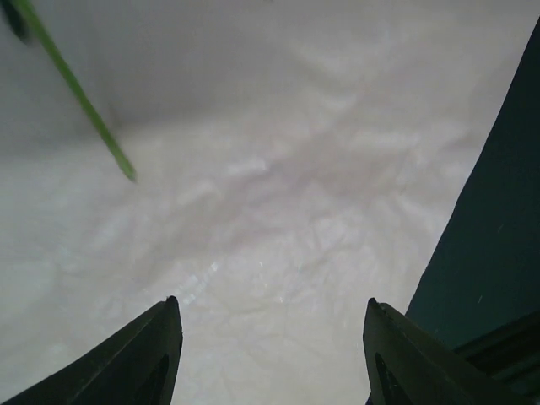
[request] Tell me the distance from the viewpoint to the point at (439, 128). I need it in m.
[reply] 0.220 m
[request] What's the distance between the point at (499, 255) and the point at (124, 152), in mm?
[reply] 286 mm
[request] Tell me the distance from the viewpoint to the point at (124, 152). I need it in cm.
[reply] 17.4 cm
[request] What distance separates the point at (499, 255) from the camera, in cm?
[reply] 26.4 cm
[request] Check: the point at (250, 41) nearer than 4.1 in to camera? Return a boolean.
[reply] false
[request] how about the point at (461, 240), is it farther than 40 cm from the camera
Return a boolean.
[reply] false
